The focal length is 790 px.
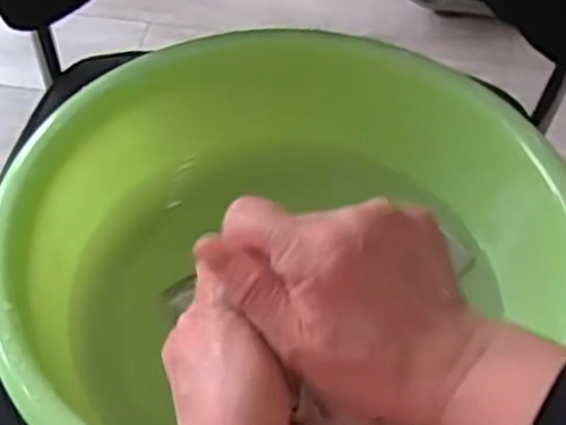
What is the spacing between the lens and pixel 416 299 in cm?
30.1

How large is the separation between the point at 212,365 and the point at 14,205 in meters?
0.20

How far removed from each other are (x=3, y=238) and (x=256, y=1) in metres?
1.08

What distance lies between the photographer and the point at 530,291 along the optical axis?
0.48 meters

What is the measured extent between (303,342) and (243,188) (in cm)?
26.9

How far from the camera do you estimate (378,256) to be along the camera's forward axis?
298 millimetres

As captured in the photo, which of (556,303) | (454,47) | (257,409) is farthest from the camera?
(454,47)

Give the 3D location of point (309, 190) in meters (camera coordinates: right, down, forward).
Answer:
(0.019, -0.015, 0.567)

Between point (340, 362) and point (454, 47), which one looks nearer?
point (340, 362)

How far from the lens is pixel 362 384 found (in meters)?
0.29

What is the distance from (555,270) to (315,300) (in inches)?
8.73

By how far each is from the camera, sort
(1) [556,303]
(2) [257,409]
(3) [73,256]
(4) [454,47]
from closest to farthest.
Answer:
(2) [257,409] < (1) [556,303] < (3) [73,256] < (4) [454,47]

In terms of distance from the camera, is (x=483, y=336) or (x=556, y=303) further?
(x=556, y=303)

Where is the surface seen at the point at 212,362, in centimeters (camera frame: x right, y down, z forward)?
(-2.8, 5.9, 30.7)

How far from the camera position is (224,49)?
1.753 ft

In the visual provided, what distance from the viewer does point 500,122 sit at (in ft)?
1.67

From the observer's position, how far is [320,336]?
0.30 meters

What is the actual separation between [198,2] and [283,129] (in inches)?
38.23

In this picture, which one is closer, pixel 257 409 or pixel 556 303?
pixel 257 409

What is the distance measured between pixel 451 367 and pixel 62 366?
243 mm

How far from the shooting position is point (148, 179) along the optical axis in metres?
0.54

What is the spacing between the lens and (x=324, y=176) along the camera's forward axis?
0.57 metres

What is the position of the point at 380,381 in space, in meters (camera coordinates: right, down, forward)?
(0.036, 0.062, 0.294)
